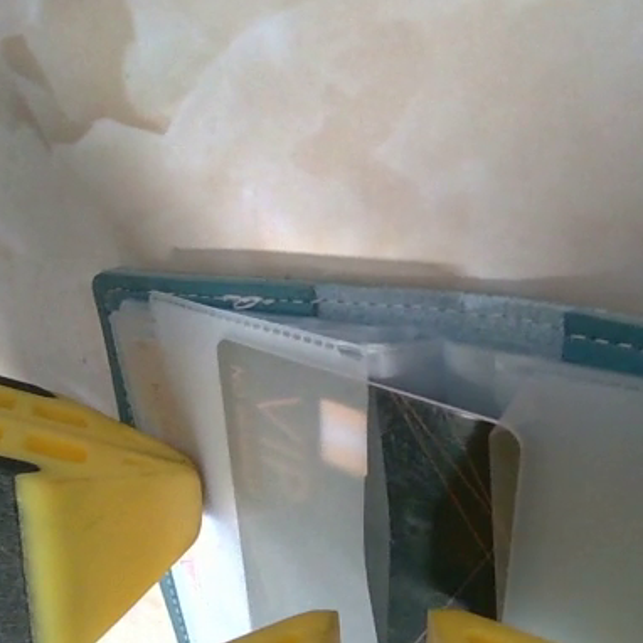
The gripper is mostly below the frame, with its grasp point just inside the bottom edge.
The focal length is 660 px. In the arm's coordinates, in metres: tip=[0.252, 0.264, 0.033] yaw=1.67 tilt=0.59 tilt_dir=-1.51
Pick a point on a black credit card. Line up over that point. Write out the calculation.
Black credit card: at (431, 468)
Going straight down, the gripper lands at: (438, 580)
Error right in the picture: about -0.002 m
Error up in the picture: about 0.019 m
Picture right, in the arm's axes = (cos(yaw), sin(yaw)) = (cos(1.67), sin(1.67)) = (-0.099, 0.995)
Picture up, in the arm's axes = (-sin(yaw), cos(yaw)) = (-0.995, -0.099)
Move = error right * picture right + error up * picture up = -0.002 * (-0.099, 0.995) + 0.019 * (-0.995, -0.099) = (-0.019, -0.004) m
Target = tip + move = (0.252, 0.264) + (-0.019, -0.004) = (0.233, 0.260) m
Distance to move = sqrt((-0.019)^2 + (-0.004)^2) = 0.019 m
Lined up before moving (within 0.02 m)? 0.019 < 0.02, so yes
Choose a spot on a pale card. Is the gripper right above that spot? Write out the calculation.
Pale card: at (290, 462)
Going straight down, the gripper lands at: (438, 580)
Error right in the picture: about -0.030 m
Error up in the picture: about 0.011 m
Picture right, in the arm's axes = (cos(yaw), sin(yaw)) = (cos(1.67), sin(1.67)) = (-0.099, 0.995)
Picture up, in the arm's axes = (-sin(yaw), cos(yaw)) = (-0.995, -0.099)
Move = error right * picture right + error up * picture up = -0.030 * (-0.099, 0.995) + 0.011 * (-0.995, -0.099) = (-0.008, -0.031) m
Target = tip + move = (0.252, 0.264) + (-0.008, -0.031) = (0.244, 0.233) m
Distance to move = sqrt((-0.008)^2 + (-0.031)^2) = 0.032 m
Lined up (within 0.02 m)? 0.032 >= 0.02, so no
